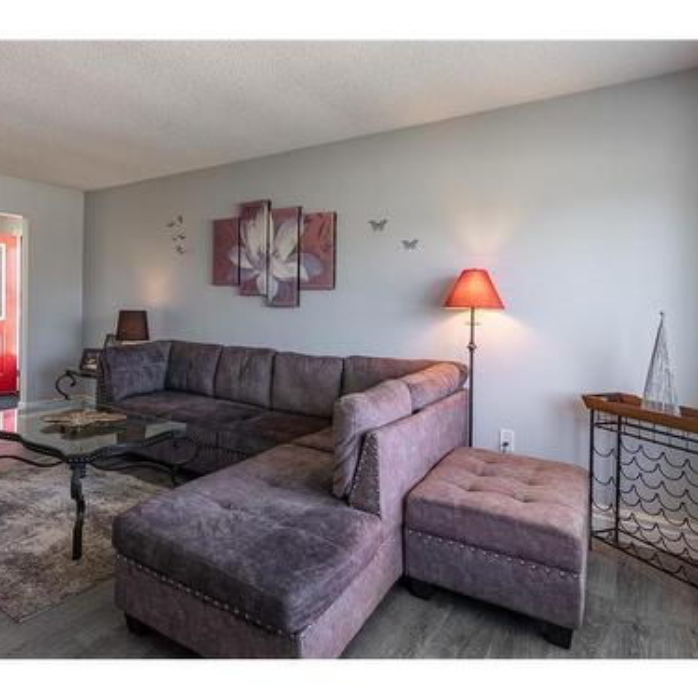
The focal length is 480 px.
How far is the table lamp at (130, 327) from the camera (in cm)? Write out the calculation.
Endpoints: (116, 325), (148, 325)
Real size ~ 29.8 cm
Apparent size = 148 - 116 = 32 px
Distance from the camera = focal length * real size / apparent size = 480 * 29.8 / 32 = 447.0 cm
